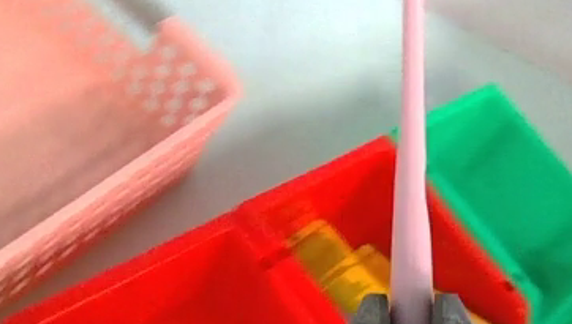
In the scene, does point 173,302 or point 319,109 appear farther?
point 319,109

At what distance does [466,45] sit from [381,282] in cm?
32.4

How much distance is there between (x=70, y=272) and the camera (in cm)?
40.3

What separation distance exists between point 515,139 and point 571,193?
5.8 centimetres

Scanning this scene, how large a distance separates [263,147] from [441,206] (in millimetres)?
146

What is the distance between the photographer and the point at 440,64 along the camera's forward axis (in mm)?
626

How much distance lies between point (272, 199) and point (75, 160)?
135 mm

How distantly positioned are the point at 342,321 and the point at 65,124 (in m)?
0.222

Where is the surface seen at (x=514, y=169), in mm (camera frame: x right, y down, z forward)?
(174, 5, 500)

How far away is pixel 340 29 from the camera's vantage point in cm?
60.6

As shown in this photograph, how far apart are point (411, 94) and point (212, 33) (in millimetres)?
390

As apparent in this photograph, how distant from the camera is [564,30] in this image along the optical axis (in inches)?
25.40

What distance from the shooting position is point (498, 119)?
19.57 inches

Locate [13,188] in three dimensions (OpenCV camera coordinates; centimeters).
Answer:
(-15.0, 1.7, 42.3)

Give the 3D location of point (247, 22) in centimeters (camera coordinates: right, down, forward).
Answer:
(-2.7, -11.0, 57.2)

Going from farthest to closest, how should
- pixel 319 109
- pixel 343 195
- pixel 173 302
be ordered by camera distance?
pixel 319 109
pixel 343 195
pixel 173 302

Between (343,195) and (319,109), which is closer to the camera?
(343,195)

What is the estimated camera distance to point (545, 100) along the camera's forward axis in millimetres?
652

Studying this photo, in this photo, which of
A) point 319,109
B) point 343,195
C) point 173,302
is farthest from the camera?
point 319,109

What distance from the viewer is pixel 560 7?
628 mm

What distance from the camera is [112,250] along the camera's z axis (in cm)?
41.9

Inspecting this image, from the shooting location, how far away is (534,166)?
19.09 inches
